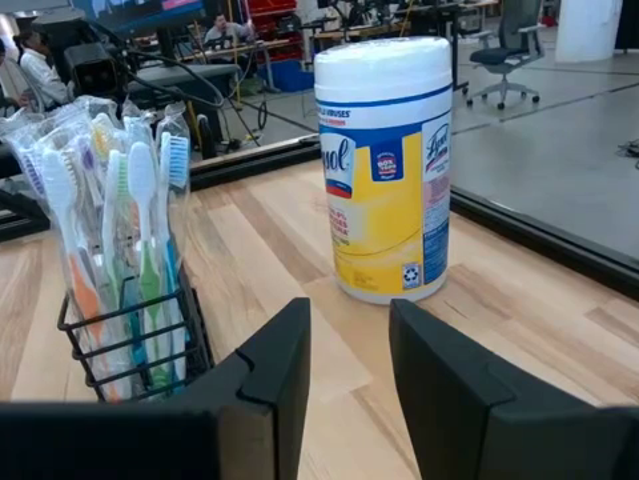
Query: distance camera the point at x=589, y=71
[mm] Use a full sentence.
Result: Looking through the camera, the point at x=589, y=71 is about 5238mm away.
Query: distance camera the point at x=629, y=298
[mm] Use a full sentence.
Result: Looking through the camera, the point at x=629, y=298 is about 371mm away.
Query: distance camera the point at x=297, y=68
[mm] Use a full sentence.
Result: Looking through the camera, the point at x=297, y=68 is about 5595mm away.
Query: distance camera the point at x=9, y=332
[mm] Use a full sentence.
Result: Looking through the camera, the point at x=9, y=332 is about 416mm away.
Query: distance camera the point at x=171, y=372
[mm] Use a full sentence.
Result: Looking through the camera, the point at x=171, y=372 is about 289mm away.
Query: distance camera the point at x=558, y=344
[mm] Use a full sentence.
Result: Looking through the camera, the point at x=558, y=344 is about 333mm away.
